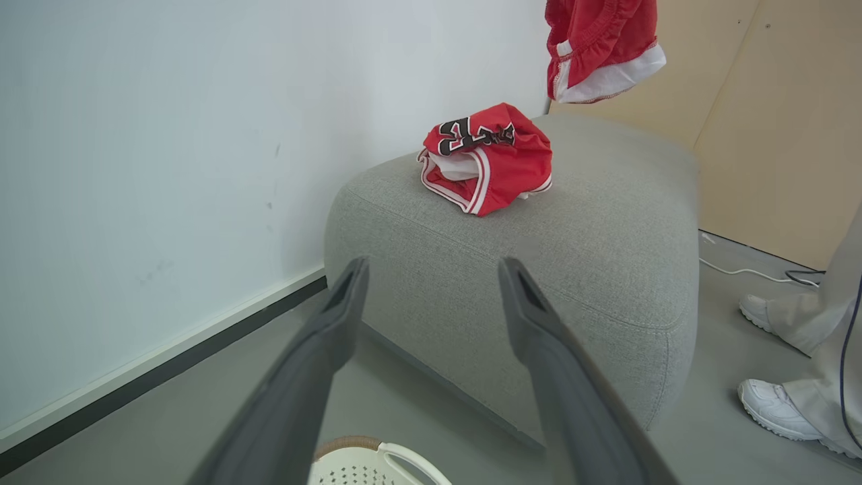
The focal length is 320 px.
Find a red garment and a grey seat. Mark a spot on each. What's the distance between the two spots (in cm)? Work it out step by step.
Red garment: at (483, 159), depth ≈ 42.4 cm
Grey seat: at (600, 234), depth ≈ 42.6 cm
Gap across the image ≈ 18.5 cm
Depth gap = 42.6 - 42.4 = 0.2 cm
Distance = sqrt(gap across the image^2 + depth gap^2) = sqrt(18.5^2 + 0.2^2) = 18.5 cm
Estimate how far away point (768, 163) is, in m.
1.124
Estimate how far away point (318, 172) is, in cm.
62.1
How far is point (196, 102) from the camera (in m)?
0.416
